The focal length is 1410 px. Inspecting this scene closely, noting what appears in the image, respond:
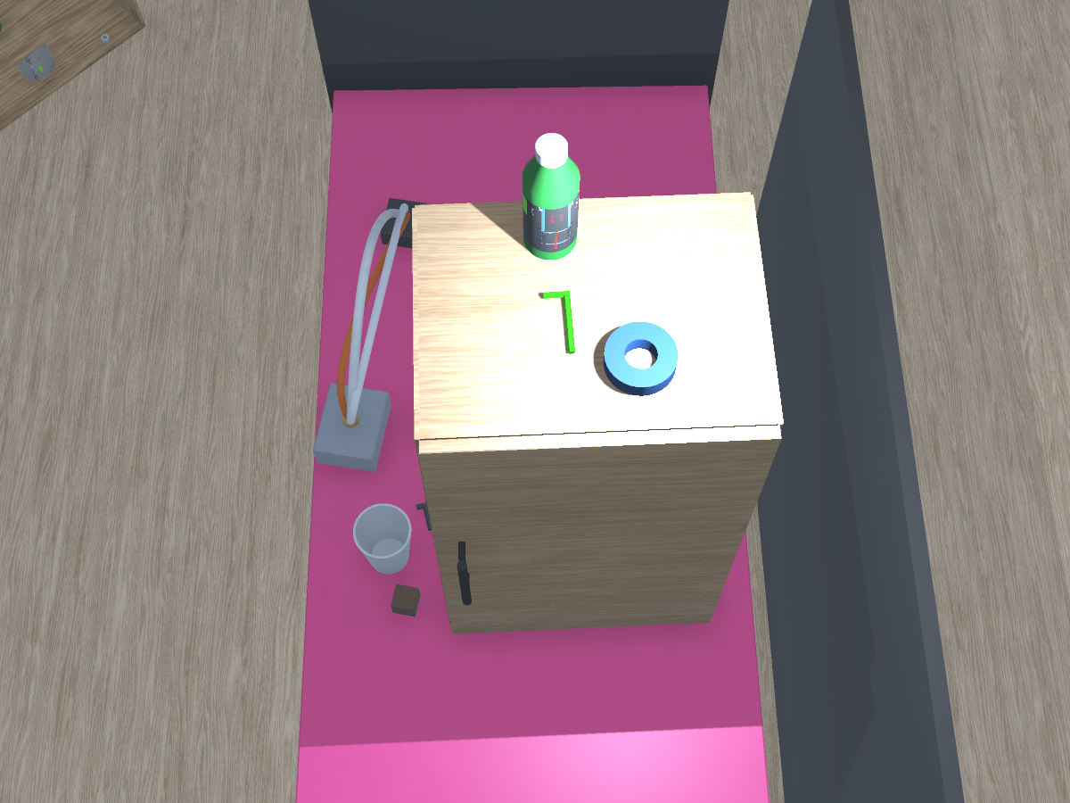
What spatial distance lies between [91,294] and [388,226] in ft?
3.413

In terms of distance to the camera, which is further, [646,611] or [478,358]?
[646,611]

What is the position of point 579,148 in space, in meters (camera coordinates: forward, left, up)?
(2.211, -0.069, 0.397)

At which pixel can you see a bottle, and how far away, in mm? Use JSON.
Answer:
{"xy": [550, 199], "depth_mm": 1316}

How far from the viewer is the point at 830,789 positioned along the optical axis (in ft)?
6.805

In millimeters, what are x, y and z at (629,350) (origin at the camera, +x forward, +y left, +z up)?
(1366, -91, 50)

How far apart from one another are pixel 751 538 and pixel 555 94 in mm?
932

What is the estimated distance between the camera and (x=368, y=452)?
1.937m

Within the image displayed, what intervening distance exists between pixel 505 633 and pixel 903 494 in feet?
1.837

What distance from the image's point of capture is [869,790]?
72.21 inches

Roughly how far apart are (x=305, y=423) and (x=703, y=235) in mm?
1489

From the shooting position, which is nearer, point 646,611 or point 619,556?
point 619,556

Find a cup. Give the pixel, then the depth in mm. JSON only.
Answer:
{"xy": [383, 537], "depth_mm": 1925}

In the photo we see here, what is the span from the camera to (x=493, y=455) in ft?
4.383

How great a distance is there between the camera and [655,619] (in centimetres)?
185.5

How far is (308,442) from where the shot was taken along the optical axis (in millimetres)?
2746

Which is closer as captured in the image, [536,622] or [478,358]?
[478,358]

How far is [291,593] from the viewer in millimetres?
2614

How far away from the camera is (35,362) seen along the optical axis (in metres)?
2.820
